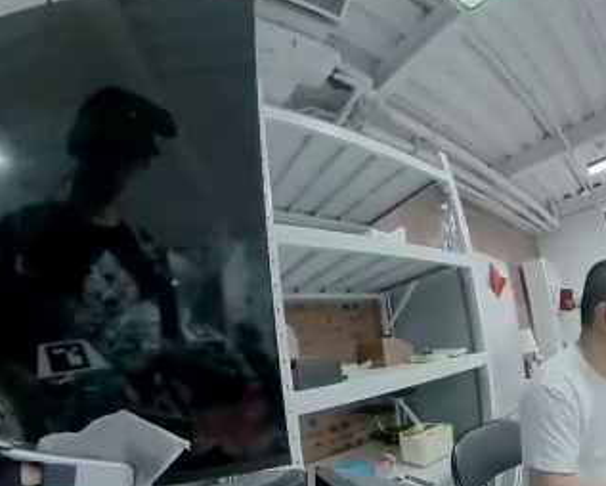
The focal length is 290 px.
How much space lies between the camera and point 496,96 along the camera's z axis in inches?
83.30

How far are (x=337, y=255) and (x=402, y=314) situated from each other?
0.78 metres

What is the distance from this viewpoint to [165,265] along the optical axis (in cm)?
26.7

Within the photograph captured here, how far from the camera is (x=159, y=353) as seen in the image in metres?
0.24

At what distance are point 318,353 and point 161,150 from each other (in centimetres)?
126.5

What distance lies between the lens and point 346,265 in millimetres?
1099

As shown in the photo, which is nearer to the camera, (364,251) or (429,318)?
(364,251)

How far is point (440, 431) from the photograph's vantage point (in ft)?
3.00

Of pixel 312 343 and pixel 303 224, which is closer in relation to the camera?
pixel 312 343

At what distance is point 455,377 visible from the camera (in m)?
1.19

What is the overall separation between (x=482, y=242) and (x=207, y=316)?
3566mm

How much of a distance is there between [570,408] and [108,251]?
862 millimetres

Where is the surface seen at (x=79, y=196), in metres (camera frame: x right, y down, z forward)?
(-0.226, -0.060, 0.264)

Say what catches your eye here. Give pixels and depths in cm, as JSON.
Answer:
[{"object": "cloth", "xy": [104, 450], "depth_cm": 16.1}, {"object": "screen", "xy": [75, 217], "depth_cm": 25.6}]

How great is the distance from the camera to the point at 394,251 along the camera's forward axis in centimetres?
100.5

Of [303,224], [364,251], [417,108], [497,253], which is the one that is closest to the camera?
[364,251]

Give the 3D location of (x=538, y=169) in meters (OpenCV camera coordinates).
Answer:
(2.669, -1.019, 2.881)

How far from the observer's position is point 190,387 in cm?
23.4
